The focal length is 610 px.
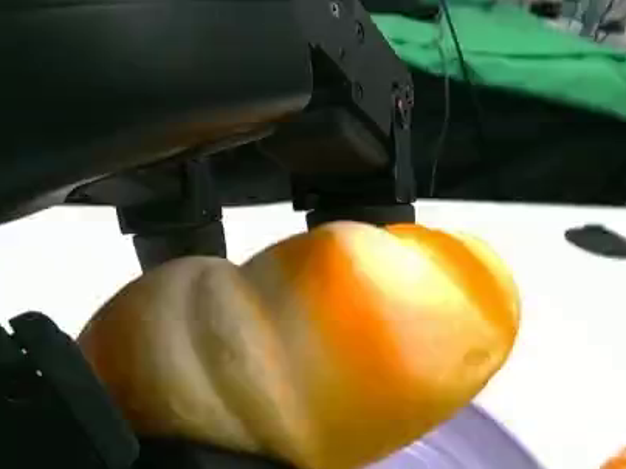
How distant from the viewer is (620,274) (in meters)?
0.442

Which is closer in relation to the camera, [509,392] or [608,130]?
[509,392]

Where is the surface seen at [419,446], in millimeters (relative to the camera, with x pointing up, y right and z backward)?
(-85, 42, -237)

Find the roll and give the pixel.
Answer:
(315, 341)

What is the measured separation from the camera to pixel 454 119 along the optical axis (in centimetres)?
75.5

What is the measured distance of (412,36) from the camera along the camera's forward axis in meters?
0.804

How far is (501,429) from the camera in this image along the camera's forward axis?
22.8cm

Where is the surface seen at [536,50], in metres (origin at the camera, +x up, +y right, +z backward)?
(0.238, 0.289, -0.796)

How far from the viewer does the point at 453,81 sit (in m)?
0.742

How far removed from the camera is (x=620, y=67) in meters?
0.766

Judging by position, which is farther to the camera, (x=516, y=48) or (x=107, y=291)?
(x=516, y=48)

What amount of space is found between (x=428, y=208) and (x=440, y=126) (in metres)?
0.263

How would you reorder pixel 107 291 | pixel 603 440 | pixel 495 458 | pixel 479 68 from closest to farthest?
pixel 495 458 → pixel 603 440 → pixel 107 291 → pixel 479 68

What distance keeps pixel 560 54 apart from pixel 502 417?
63.4 centimetres

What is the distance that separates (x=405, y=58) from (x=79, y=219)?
1.459 ft

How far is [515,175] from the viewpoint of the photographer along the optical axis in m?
0.770

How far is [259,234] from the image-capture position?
448mm

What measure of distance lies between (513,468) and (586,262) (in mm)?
281
